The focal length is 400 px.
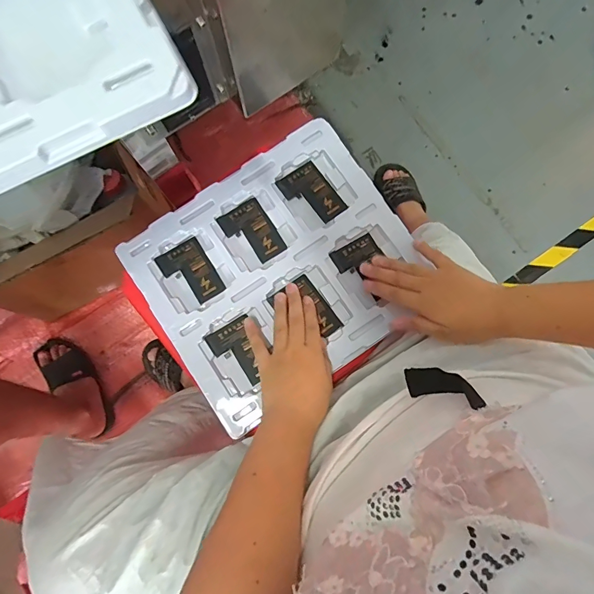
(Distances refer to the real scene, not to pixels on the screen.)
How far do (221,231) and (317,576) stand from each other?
38.6 cm

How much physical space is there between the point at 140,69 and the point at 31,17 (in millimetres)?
82

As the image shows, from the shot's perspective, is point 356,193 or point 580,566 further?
point 356,193

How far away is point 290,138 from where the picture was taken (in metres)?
0.52

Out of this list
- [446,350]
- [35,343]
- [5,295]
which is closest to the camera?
[446,350]

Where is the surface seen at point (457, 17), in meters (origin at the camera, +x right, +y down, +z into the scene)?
(0.447, -0.779, 1.113)

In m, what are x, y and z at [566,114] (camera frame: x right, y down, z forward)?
(0.723, -0.489, 1.071)

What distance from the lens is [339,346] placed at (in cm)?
47.7

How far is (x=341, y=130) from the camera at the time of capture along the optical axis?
1.07m

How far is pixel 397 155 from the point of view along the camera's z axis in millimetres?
1056

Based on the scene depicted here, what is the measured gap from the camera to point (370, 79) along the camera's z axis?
3.559ft

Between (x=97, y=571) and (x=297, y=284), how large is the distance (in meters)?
0.35

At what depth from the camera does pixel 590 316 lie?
13.31 inches

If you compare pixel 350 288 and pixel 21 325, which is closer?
pixel 350 288

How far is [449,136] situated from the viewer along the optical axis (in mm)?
1058

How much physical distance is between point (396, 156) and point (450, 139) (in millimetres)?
151

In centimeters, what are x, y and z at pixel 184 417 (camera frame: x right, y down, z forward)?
(-15.7, 16.8, 55.7)

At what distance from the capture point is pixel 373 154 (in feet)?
3.44

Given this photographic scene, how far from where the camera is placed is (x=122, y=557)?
36.5cm

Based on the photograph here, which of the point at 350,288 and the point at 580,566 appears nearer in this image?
the point at 580,566

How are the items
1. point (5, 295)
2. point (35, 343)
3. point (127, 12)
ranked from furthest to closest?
point (35, 343) > point (5, 295) > point (127, 12)

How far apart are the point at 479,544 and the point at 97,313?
0.96m

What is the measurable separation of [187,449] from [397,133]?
3.071 ft
